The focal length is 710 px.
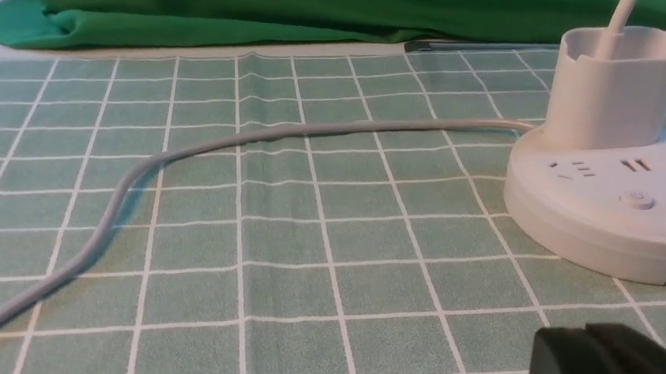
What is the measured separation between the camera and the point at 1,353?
1.032 feet

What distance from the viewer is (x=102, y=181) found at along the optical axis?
433 millimetres

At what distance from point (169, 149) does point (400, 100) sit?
177 mm

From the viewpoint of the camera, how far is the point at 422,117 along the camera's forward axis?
0.51 m

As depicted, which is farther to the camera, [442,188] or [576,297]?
[442,188]

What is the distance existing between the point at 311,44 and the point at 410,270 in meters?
0.31

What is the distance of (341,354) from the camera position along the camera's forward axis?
0.32 meters

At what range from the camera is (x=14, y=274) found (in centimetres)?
35.8

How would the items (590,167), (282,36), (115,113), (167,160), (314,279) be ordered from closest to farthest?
(314,279) → (590,167) → (167,160) → (115,113) → (282,36)

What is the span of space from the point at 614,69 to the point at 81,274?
301 mm

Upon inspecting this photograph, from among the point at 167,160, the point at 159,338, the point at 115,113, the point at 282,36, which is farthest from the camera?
the point at 282,36

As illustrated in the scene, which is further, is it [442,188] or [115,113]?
[115,113]

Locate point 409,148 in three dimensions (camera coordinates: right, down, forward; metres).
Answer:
(0.051, -0.026, 0.477)

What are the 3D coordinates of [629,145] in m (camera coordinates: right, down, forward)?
(0.172, -0.024, 0.423)

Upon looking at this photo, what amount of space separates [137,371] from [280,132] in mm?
214

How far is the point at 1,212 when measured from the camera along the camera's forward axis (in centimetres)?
40.2

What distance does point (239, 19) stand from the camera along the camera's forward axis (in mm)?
638

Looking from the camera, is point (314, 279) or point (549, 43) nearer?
point (314, 279)

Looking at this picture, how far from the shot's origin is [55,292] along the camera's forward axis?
0.35 m

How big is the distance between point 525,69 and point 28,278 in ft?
1.36

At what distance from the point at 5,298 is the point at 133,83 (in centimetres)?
24.6

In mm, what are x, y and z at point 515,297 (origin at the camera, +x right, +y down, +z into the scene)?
(91, 55, 357)

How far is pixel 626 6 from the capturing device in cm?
41.4
